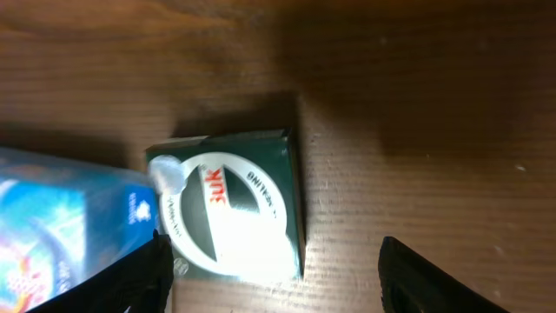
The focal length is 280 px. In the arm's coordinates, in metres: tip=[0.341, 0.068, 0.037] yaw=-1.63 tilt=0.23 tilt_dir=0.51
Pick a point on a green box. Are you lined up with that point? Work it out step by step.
Green box: at (230, 212)
Spot straight below the gripper: (282, 227)
Gap right in the image ≈ -0.021 m
Gap up in the image ≈ 0.006 m
Image right, in the arm's axes = (cos(yaw), sin(yaw)) = (cos(-1.63), sin(-1.63)) = (-0.059, -0.998)
Image up, in the arm's axes = (-sin(yaw), cos(yaw)) = (0.998, -0.059)
Move = gap right · image right + gap up · image up = -0.021 · (-0.059, -0.998) + 0.006 · (0.998, -0.059) = (0.007, 0.021) m
Target = tip + move = (0.341, 0.068) + (0.007, 0.021) = (0.348, 0.089) m
Length of the move = √(0.007² + 0.021²) = 0.022 m
Lined up (within 0.02 m)? 0.022 ≥ 0.02, so no
